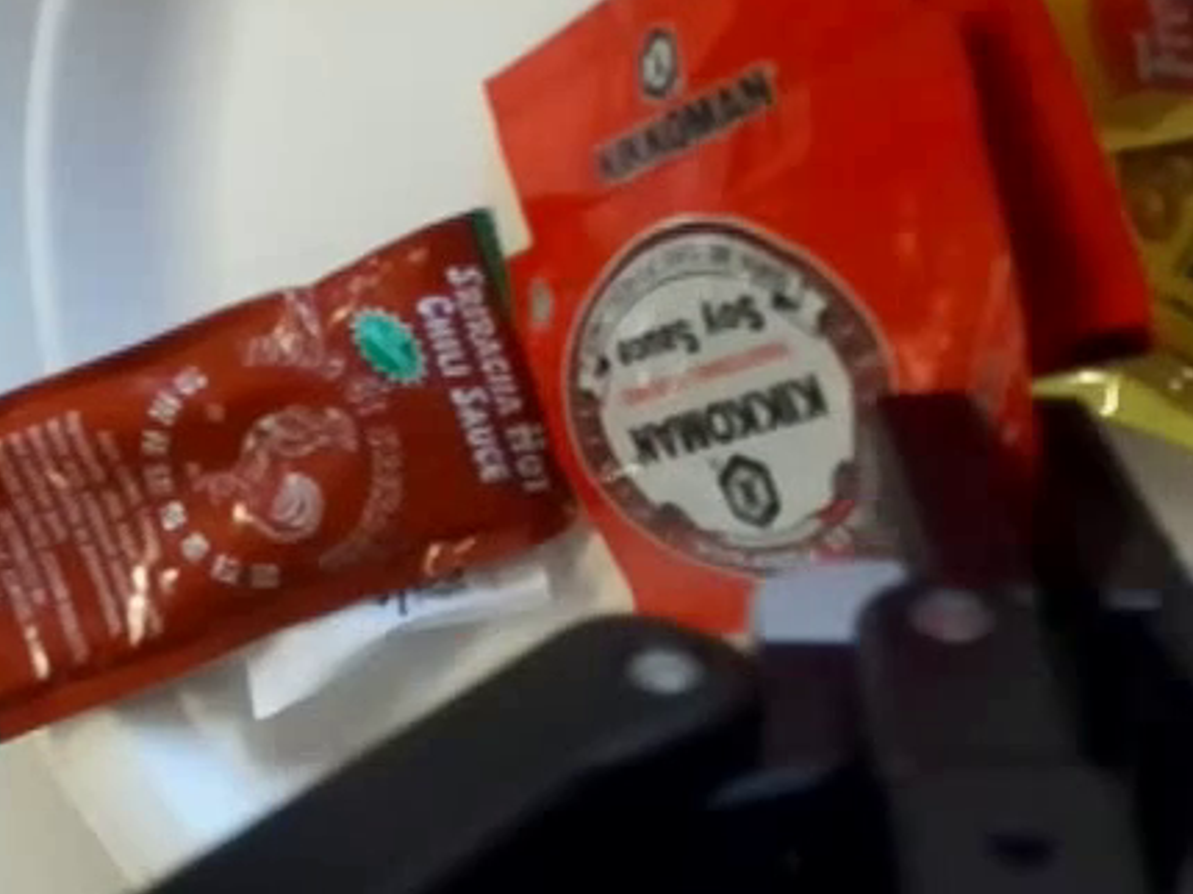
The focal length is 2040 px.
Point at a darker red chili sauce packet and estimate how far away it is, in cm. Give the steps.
Pixel: (287, 462)
Edges: (161, 336), (269, 631)
Apparent size = sqrt((269 - 161)^2 + (631 - 336)^2) = 314 px
Actual size: about 3.5 cm
Distance = focal length * actual size / apparent size = 2040 * 3.5 / 314 = 22.7 cm
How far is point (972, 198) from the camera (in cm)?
16.3
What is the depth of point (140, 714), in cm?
23.2
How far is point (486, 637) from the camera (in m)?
0.234
